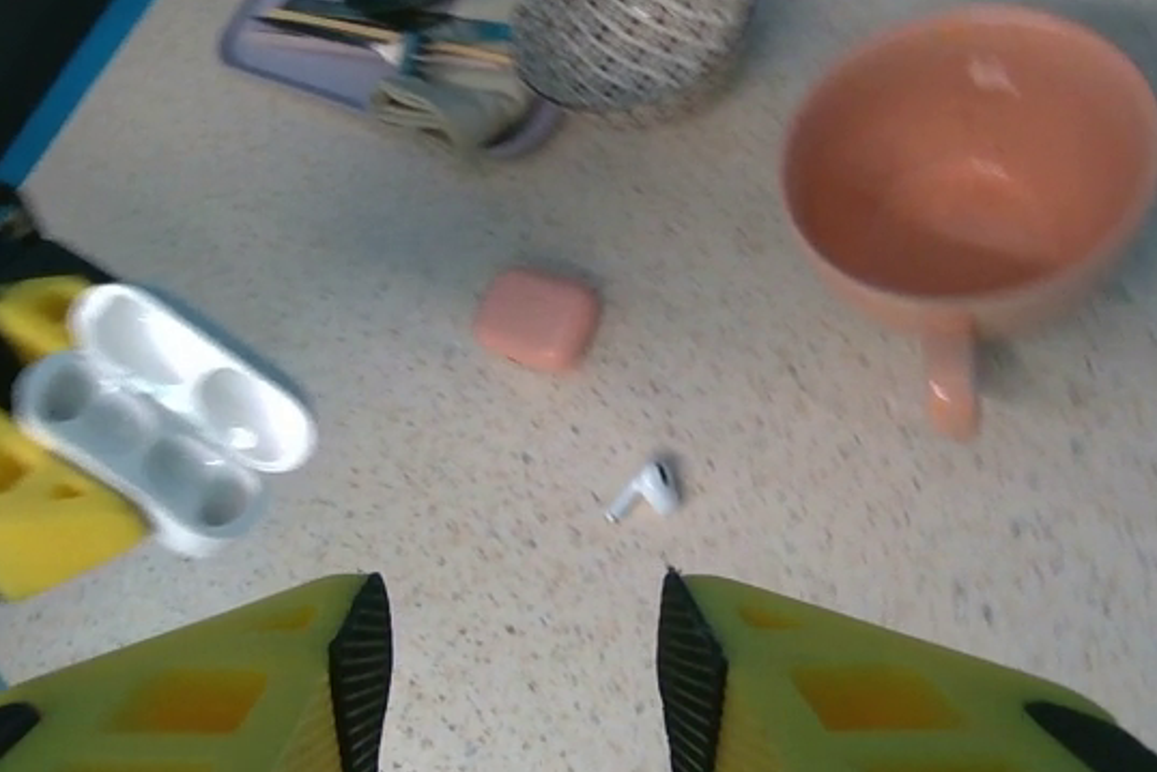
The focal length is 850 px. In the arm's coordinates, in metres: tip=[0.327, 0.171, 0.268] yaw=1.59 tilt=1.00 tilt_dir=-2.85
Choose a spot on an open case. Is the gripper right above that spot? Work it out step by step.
Open case: pixel (164, 424)
Spot straight below the gripper: (810, 703)
Offset right in the image ≈ -0.106 m
Offset up in the image ≈ 0.053 m
Image right, in the arm's axes = (cos(yaw), sin(yaw)) = (cos(1.59), sin(1.59)) = (-0.019, 1.000)
Image up, in the arm's axes = (-sin(yaw), cos(yaw)) = (-1.000, -0.019)
Move = offset right × image right + offset up × image up = -0.106 × (-0.019, 1.000) + 0.053 × (-1.000, -0.019) = (-0.051, -0.107) m
New position = tip + move = (0.327, 0.171) + (-0.051, -0.107) = (0.276, 0.064) m
Distance to move = √((-0.051)² + (-0.107)²) = 0.119 m
Lined up (within 0.02 m)? 0.119 ≥ 0.02, so no
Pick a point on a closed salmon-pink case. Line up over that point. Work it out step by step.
Closed salmon-pink case: pixel (536, 319)
Spot straight below the gripper: (810, 703)
Offset right in the image ≈ -0.093 m
Offset up in the image ≈ 0.165 m
Image right, in the arm's axes = (cos(yaw), sin(yaw)) = (cos(1.59), sin(1.59)) = (-0.019, 1.000)
Image up, in the arm's axes = (-sin(yaw), cos(yaw)) = (-1.000, -0.019)
Move = offset right × image right + offset up × image up = -0.093 × (-0.019, 1.000) + 0.165 × (-1.000, -0.019) = (-0.163, -0.096) m
New position = tip + move = (0.327, 0.171) + (-0.163, -0.096) = (0.164, 0.075) m
Distance to move = √((-0.163)² + (-0.096)²) = 0.189 m
Lined up before the move (within 0.02 m)? 0.189 ≥ 0.02, so no
